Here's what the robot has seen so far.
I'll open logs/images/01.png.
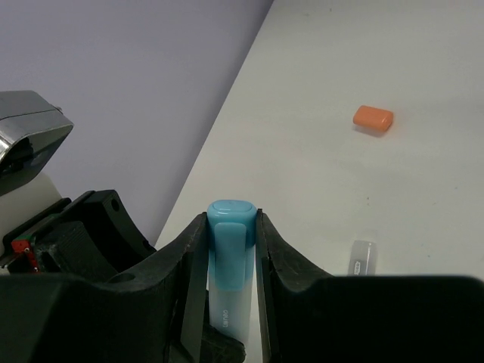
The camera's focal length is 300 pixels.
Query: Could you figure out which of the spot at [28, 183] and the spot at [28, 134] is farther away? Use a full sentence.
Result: Between the spot at [28, 183] and the spot at [28, 134], the one lying at greater depth is the spot at [28, 183].
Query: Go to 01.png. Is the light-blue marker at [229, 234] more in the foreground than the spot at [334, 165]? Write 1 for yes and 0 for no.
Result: 1
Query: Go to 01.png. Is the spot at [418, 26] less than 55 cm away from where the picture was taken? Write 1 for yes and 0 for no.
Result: 1
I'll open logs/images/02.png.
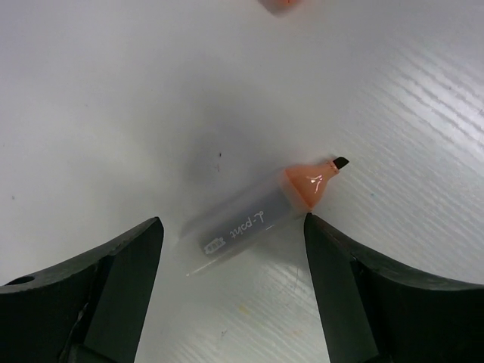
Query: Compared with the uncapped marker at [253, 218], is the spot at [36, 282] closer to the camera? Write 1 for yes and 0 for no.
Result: 1
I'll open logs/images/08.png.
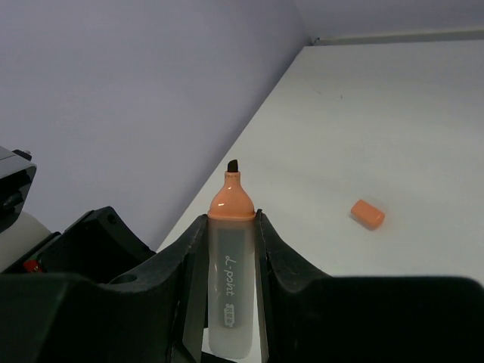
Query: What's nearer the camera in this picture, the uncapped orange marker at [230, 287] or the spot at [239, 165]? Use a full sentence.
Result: Weighing the uncapped orange marker at [230, 287] against the spot at [239, 165] for camera distance, the nearer is the uncapped orange marker at [230, 287].
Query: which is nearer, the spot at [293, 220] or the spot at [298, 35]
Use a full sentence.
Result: Of the spot at [293, 220] and the spot at [298, 35], nearest the camera position is the spot at [293, 220].
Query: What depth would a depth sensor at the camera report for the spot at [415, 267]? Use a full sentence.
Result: The spot at [415, 267] appears at a camera distance of 33.8 cm.
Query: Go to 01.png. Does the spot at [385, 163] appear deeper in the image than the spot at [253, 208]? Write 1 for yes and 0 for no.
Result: 1
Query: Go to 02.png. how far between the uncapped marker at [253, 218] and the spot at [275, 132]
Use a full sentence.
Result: The estimated distance from the spot at [275, 132] to the uncapped marker at [253, 218] is 4.5 cm.
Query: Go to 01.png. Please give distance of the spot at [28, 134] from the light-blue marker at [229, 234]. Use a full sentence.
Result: From the spot at [28, 134] to the light-blue marker at [229, 234] it is 9.2 cm.
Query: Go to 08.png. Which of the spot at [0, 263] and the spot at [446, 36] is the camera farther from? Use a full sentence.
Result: For the spot at [0, 263] versus the spot at [446, 36], the deeper object is the spot at [446, 36].
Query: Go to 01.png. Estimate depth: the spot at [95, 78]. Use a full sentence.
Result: The camera is separated from the spot at [95, 78] by 48.3 cm.
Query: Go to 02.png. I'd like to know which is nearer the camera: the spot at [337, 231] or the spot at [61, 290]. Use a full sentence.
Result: Of the two, the spot at [337, 231] and the spot at [61, 290], the one nearest the camera is the spot at [61, 290].
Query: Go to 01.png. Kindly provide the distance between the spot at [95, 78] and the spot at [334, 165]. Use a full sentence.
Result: Measured in 3D, the distance from the spot at [95, 78] to the spot at [334, 165] is 40.2 cm.
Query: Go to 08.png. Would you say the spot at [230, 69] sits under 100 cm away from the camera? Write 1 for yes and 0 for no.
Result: 1
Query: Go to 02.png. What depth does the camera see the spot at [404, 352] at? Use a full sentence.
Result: Measured from the camera, the spot at [404, 352] is 6.2 cm away.
